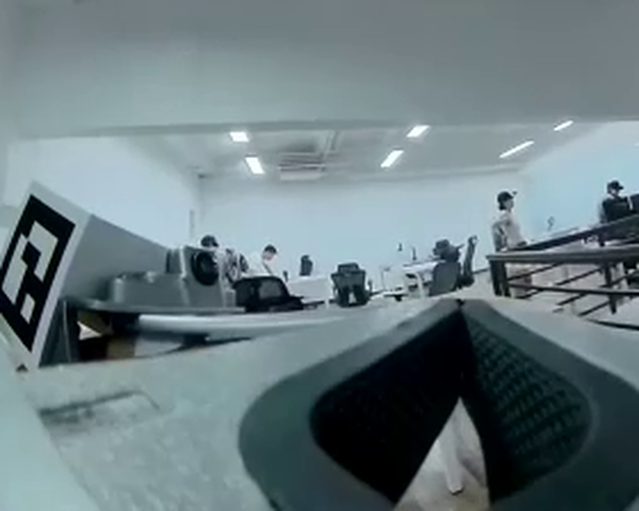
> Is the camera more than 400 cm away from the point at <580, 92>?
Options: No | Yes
No
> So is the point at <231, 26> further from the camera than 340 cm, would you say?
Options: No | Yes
No
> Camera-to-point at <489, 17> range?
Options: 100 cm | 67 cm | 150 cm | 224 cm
224 cm
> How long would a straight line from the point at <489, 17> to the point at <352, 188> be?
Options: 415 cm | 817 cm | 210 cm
415 cm
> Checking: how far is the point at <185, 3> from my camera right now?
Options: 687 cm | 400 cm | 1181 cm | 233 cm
233 cm
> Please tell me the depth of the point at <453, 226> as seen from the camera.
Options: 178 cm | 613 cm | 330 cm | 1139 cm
613 cm
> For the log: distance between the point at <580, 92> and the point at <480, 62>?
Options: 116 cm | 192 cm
116 cm
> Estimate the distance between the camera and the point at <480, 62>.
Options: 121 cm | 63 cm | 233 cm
233 cm
